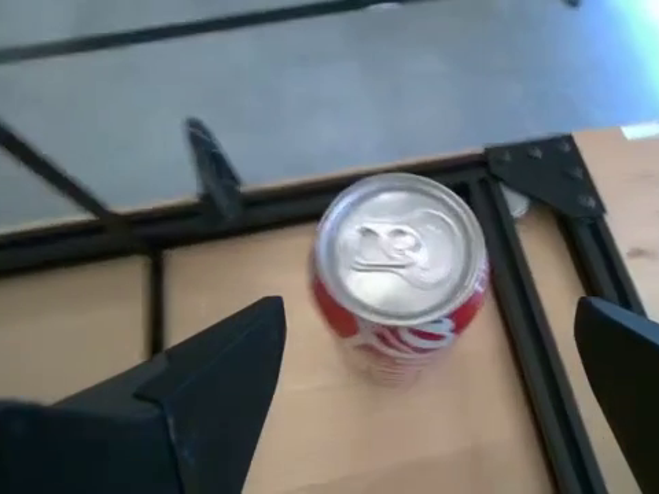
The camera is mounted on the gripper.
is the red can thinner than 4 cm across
No
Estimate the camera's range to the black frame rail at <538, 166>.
I'd say 27.5 cm.
